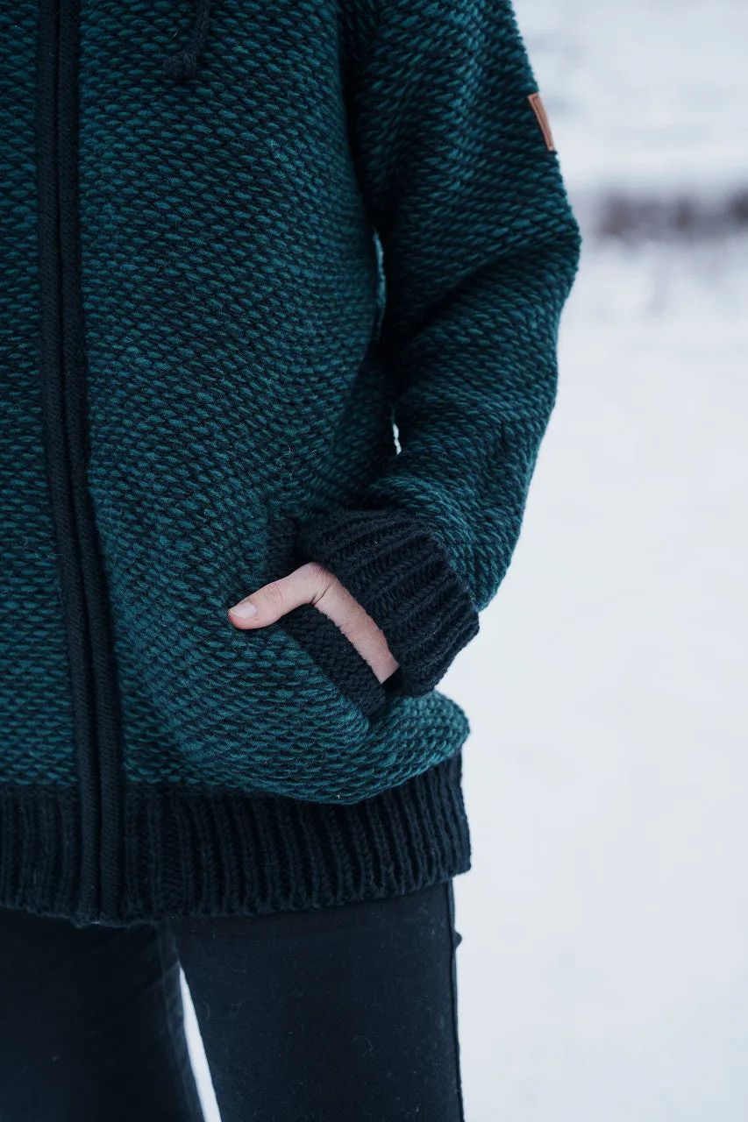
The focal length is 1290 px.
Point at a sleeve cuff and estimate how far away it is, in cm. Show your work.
Location: (395, 587)
Endpoints: (339, 511), (452, 661)
Size in pixels = √((452 − 339)² + (661 − 511)²) = 188 px
Physical size ≈ 10.8 cm
Distance from the camera = focal length × physical size / size in pixels = 1290 × 10.8 / 188 = 74.1 cm
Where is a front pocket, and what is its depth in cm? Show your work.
Location: (321, 629)
Endpoints: (270, 526), (371, 715)
Size in pixels = √((371 − 270)² + (715 − 526)²) = 214 px
Physical size ≈ 12.2 cm
Distance from the camera = focal length × physical size / size in pixels = 1290 × 12.2 / 214 = 73.5 cm
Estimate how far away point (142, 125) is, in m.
0.715
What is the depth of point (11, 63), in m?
0.724
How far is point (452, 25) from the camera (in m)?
0.765
